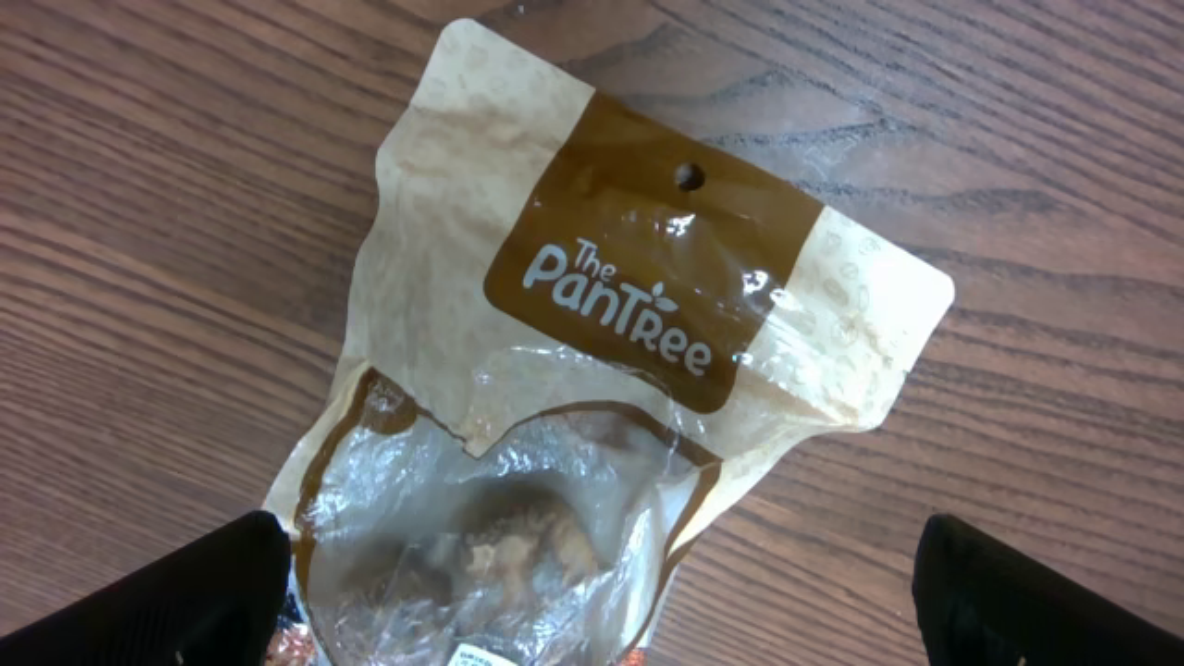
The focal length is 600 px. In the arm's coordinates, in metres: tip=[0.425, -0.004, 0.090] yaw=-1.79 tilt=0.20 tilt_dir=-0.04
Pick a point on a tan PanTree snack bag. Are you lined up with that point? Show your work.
Tan PanTree snack bag: at (631, 320)
Where the gripper would land: (599, 397)
Gap right in the picture ≈ 0.009 m
Gap up in the picture ≈ 0.020 m
Picture right, in the arm's axes = (cos(yaw), sin(yaw)) = (cos(-1.79), sin(-1.79)) = (-0.217, -0.976)
Picture up, in the arm's axes = (-sin(yaw), cos(yaw)) = (0.976, -0.217)
Move = gap right * picture right + gap up * picture up = 0.009 * (-0.217, -0.976) + 0.020 * (0.976, -0.217) = (0.018, -0.013) m
New position = tip + move = (0.425, -0.004) + (0.018, -0.013) = (0.443, -0.017) m
Length of the move = sqrt(0.018^2 + (-0.013)^2) = 0.022 m
Lined up (within 0.02 m)? 0.022 >= 0.02, so no
